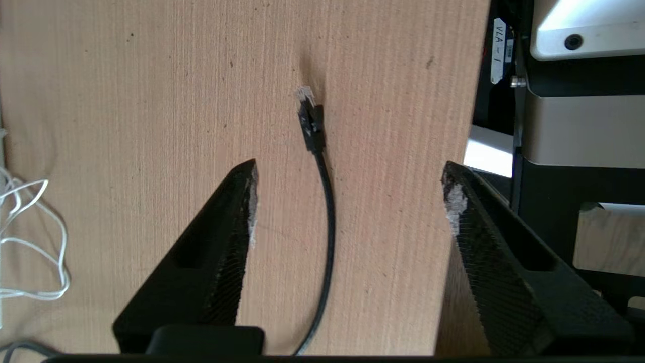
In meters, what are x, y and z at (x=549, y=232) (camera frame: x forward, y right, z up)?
(0.255, 0.177, -0.036)

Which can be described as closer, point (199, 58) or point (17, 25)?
point (199, 58)

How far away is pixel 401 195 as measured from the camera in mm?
207

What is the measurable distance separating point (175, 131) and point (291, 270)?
0.14 metres

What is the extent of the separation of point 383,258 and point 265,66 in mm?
155

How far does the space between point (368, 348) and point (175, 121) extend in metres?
0.23

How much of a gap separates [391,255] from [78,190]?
296 mm

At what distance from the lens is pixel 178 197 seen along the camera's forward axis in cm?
27.1

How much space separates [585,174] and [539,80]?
0.08 metres

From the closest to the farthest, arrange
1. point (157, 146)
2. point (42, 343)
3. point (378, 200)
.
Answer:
point (378, 200), point (157, 146), point (42, 343)

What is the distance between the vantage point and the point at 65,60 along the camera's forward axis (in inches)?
11.71

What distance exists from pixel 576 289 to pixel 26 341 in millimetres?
513

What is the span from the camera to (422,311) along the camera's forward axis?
0.21m

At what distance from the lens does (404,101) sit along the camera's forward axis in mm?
199

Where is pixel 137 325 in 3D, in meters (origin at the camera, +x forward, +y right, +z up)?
(0.059, -0.033, -0.025)

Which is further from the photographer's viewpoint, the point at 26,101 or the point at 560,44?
the point at 26,101

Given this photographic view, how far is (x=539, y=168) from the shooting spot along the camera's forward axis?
0.819 feet

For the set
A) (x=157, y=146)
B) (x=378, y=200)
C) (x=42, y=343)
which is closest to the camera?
(x=378, y=200)

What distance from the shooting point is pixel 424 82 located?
0.635ft

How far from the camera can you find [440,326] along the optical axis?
0.21 m

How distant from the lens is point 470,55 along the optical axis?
0.18 meters

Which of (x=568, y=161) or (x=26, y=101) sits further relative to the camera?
(x=26, y=101)

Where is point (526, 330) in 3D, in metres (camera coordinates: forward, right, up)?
(0.068, 0.043, -0.030)
